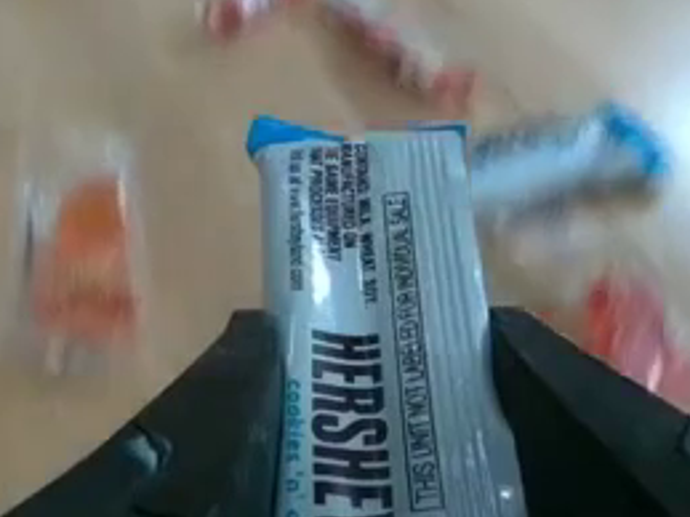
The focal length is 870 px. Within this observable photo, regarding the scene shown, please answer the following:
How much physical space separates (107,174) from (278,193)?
13.0cm

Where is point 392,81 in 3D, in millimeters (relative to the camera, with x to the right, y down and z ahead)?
(15, -57, 276)

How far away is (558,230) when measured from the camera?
9.24 inches

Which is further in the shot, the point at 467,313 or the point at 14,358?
the point at 14,358

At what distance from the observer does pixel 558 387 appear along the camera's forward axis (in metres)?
0.08

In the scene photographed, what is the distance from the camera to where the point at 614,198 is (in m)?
0.25

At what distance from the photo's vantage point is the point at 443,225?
0.11m

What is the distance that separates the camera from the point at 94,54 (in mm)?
275

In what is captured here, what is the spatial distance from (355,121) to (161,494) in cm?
20.8

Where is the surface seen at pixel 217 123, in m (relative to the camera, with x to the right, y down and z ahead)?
(-0.038, -0.040, 0.256)

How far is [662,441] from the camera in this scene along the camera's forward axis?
0.243 feet

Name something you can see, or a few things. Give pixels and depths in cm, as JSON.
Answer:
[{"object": "blue-and-white mini bar", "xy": [371, 313], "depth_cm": 10.5}]

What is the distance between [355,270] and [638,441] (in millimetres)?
44

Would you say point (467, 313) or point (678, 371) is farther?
point (678, 371)

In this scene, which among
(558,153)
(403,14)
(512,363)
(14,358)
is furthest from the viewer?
(403,14)

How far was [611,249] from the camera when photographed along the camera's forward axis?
0.23 m

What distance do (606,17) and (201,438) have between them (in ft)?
0.93

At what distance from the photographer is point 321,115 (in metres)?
0.26
